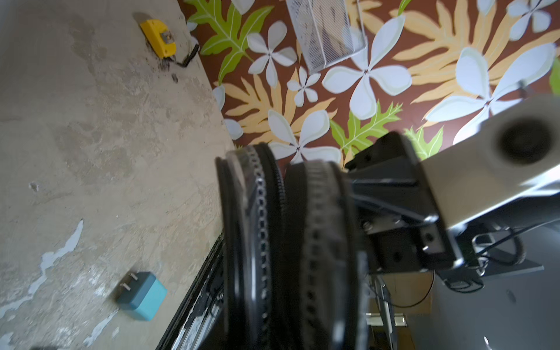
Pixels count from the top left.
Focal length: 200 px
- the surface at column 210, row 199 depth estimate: 0.465 m
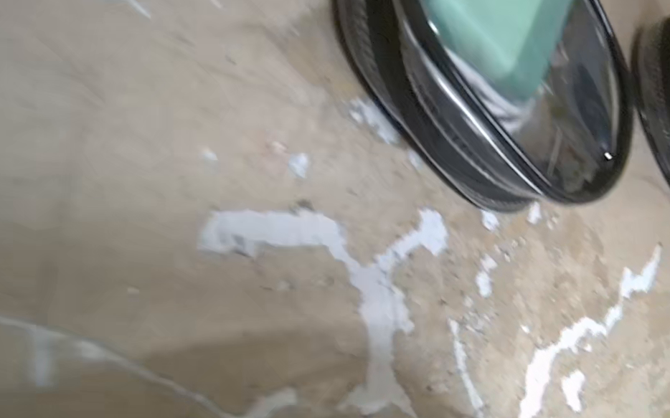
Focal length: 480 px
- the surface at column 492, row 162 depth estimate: 0.125 m
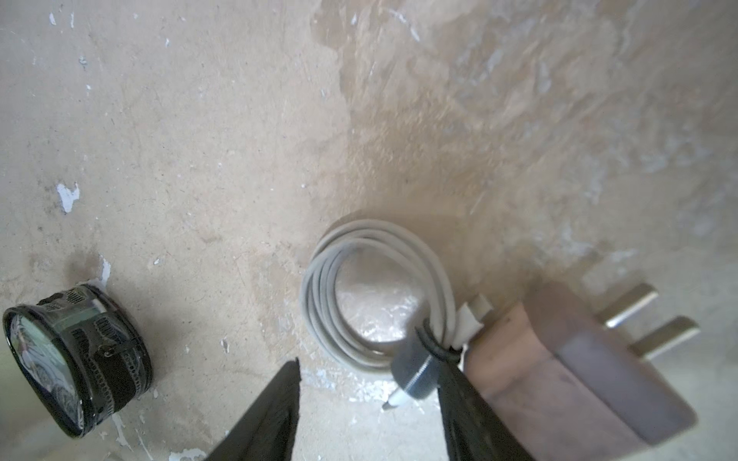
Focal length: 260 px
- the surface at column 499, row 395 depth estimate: 0.084 m
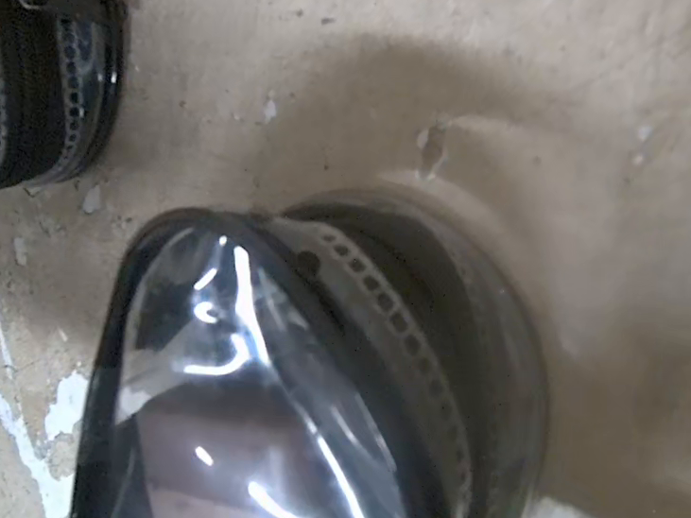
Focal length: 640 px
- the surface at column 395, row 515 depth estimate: 0.080 m
